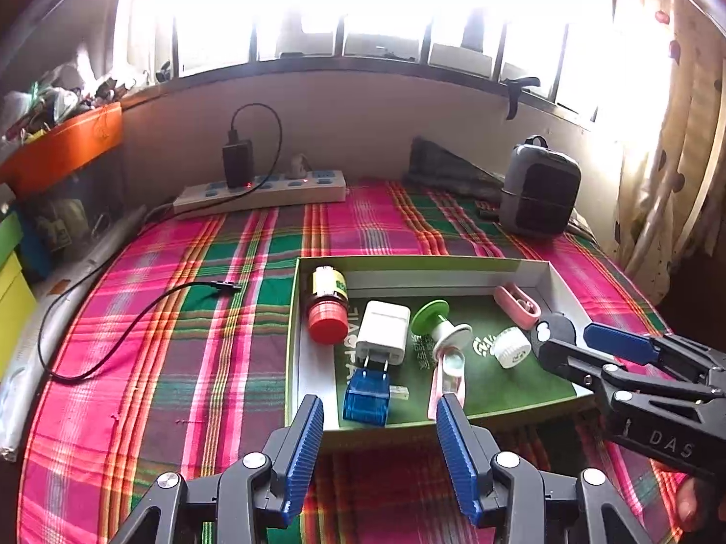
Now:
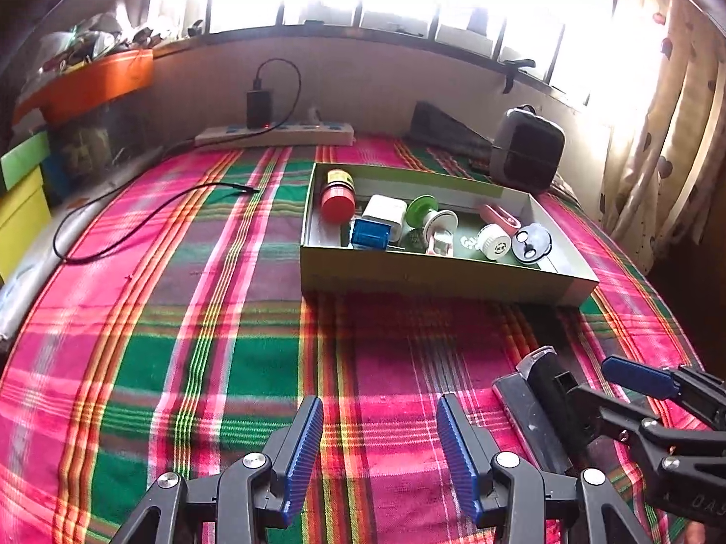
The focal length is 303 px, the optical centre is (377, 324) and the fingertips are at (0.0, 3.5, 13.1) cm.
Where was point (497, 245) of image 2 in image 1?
[515, 354]
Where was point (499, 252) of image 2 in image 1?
[517, 360]
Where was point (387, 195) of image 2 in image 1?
[387, 297]
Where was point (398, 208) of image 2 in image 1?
[399, 322]
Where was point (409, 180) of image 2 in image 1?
[412, 267]
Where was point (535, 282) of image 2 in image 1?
[555, 408]
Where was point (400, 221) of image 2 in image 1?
[404, 338]
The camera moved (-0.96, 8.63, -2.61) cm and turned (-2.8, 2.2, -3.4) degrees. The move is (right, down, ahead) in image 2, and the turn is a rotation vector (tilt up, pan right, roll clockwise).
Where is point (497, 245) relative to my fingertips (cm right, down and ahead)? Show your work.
Match in image 1: (515, 354)
Lens distortion: too large to triangulate
Depth ~ 23.7 cm
Right of the camera ~ 10.2 cm
Down from the camera ~ -6.8 cm
Offset = (right, down, depth) - fingertips = (10.2, -6.8, 23.7) - (0.0, 3.5, 13.1) = (10.2, -10.3, 10.6) cm
Would closing now pinch that exact spot? no
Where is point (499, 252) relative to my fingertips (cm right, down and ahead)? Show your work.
Match in image 1: (517, 360)
Lens distortion: too large to triangulate
Depth ~ 24.6 cm
Right of the camera ~ 10.8 cm
Down from the camera ~ -6.4 cm
Offset = (right, down, depth) - fingertips = (10.8, -6.4, 24.6) - (0.0, 3.5, 13.1) = (10.8, -9.9, 11.5) cm
Would closing now pinch that exact spot? no
